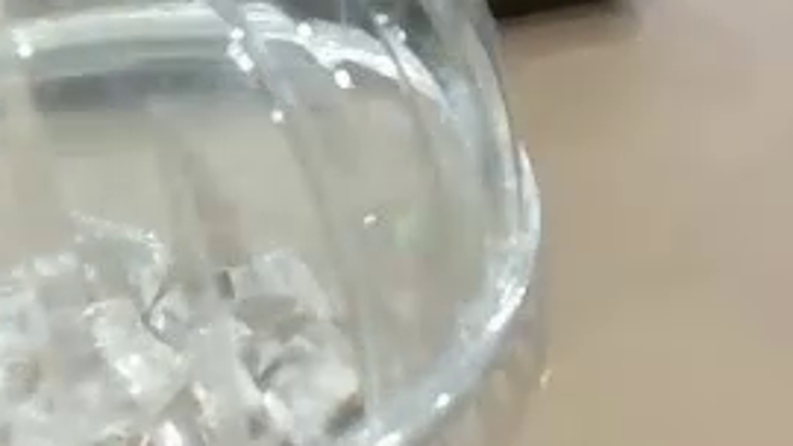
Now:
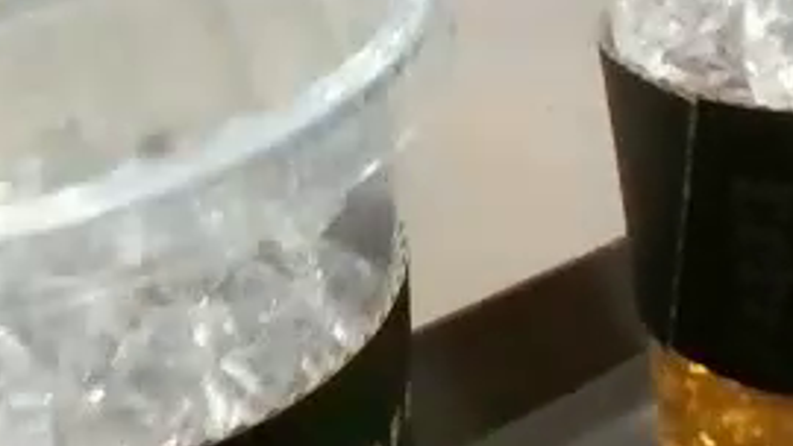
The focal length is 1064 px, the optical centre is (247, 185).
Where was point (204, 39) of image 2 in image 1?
moved
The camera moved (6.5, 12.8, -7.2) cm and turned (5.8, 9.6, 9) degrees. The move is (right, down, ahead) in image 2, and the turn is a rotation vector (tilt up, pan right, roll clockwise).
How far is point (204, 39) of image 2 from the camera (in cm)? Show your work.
In image 1: it moved, so can't triangulate
Depth ~ 8.7 cm
